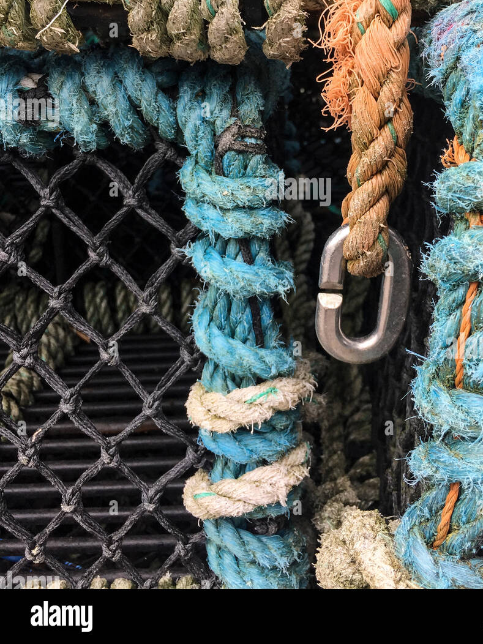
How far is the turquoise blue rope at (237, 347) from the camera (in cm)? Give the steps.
Endpoints: (251, 39), (261, 588)
True size ≈ 19.8 cm
Size in pixels = √((261 - 251)² + (588 - 39)²) = 549 px
Focal length ≈ 1070 px
Distance from the camera = focal length · true size / size in pixels = 1070 · 19.8 / 549 = 38.6 cm
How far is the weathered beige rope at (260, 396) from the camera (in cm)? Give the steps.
Endpoints: (186, 413), (316, 384)
True size ≈ 4.7 cm
Size in pixels = √((316 - 186)² + (413 - 384)²) = 133 px
Distance from the camera = focal length · true size / size in pixels = 1070 · 4.7 / 133 = 37.8 cm
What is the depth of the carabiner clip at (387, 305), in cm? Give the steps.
Endpoints: (390, 228), (376, 361)
True size ≈ 4.5 cm
Size in pixels = √((390 - 376)² + (361 - 228)²) = 134 px
Distance from the camera = focal length · true size / size in pixels = 1070 · 4.5 / 134 = 35.9 cm
